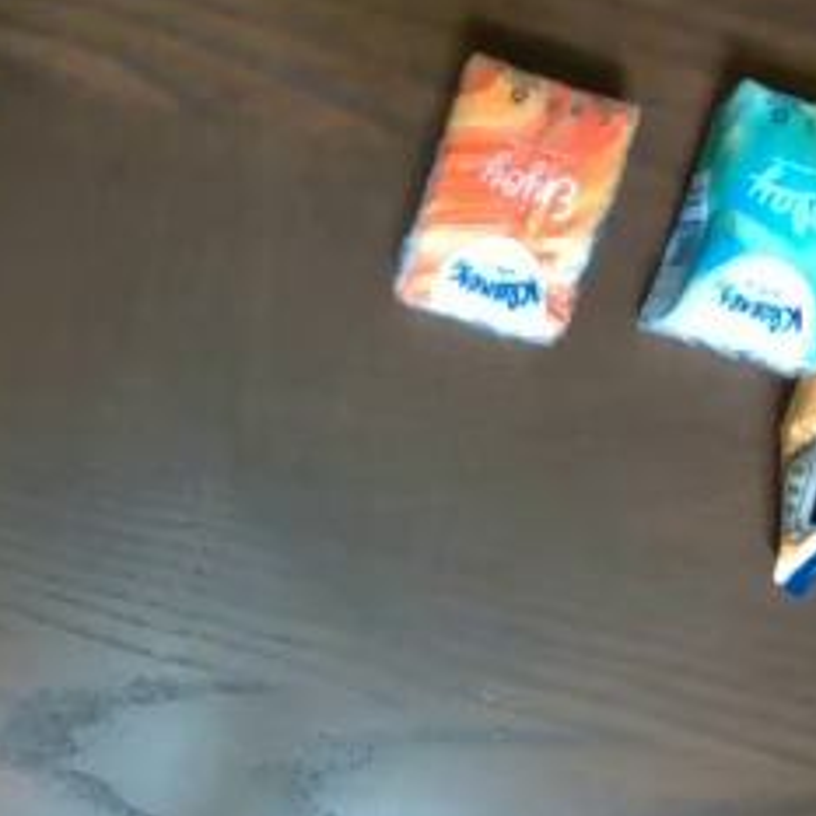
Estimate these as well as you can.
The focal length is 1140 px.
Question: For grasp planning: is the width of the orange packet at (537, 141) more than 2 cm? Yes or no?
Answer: yes

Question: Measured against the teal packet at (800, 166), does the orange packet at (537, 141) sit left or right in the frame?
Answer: left

